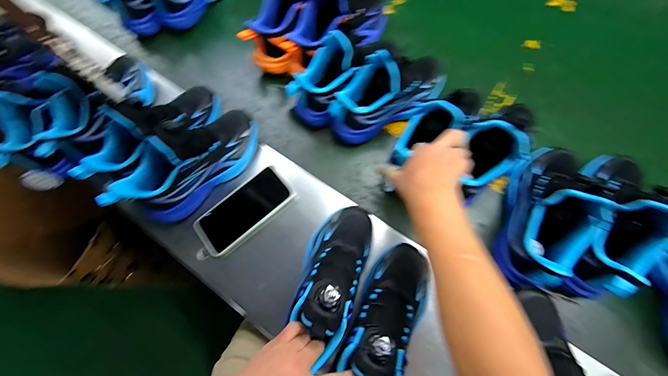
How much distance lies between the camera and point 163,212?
1.496 feet

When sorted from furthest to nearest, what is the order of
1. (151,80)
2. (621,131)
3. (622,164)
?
1. (151,80)
2. (621,131)
3. (622,164)

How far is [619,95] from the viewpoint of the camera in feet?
1.75

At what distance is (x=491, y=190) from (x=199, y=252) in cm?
50.1

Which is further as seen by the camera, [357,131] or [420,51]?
[420,51]

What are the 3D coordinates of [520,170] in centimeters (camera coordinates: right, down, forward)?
(30.3, -2.9, 47.4)

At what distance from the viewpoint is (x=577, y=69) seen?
1.827ft

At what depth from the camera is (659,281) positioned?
41.2 cm

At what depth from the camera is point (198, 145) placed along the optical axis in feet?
1.45

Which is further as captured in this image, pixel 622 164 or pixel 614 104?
pixel 614 104

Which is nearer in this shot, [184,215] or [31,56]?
[184,215]

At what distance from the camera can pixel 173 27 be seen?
0.65 meters

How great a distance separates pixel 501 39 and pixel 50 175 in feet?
2.92

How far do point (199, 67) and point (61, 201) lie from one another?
0.75 m

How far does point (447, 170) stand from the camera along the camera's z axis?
344 mm

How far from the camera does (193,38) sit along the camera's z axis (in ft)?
2.20

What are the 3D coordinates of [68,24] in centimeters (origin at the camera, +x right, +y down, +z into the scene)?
(-61.4, -37.7, 67.2)

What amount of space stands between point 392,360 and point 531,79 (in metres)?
0.56

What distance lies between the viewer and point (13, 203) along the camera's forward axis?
88.6 cm

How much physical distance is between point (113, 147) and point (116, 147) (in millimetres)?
17

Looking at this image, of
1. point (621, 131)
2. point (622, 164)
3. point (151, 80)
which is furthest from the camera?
point (151, 80)

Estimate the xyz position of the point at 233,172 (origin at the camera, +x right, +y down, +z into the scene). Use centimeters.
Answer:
(-17.2, -2.6, 49.9)

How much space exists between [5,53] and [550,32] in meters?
1.08
